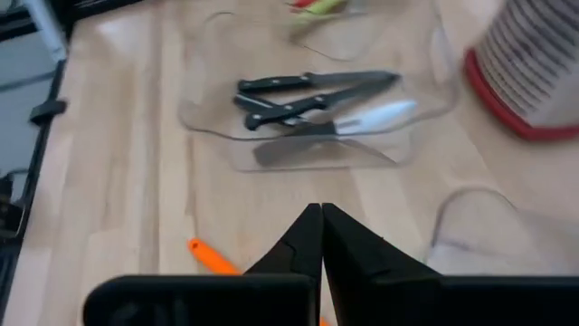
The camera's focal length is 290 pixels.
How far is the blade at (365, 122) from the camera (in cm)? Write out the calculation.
Physical size ~ 8.8 cm
Opposite edges: (338, 132), (415, 106)
Apparent size = sqrt((415 - 338)**2 + (132 - 106)**2) = 81 px
Distance from the camera = focal length * physical size / apparent size = 290 * 8.8 / 81 = 31.5 cm
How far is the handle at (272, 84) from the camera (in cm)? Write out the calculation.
Physical size ~ 10.2 cm
Opposite edges: (238, 88), (311, 80)
Apparent size = sqrt((311 - 238)**2 + (88 - 80)**2) = 73 px
Distance from the camera = focal length * physical size / apparent size = 290 * 10.2 / 73 = 40.5 cm
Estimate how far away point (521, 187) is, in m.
0.30
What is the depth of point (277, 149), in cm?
37.0
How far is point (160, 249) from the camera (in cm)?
34.1
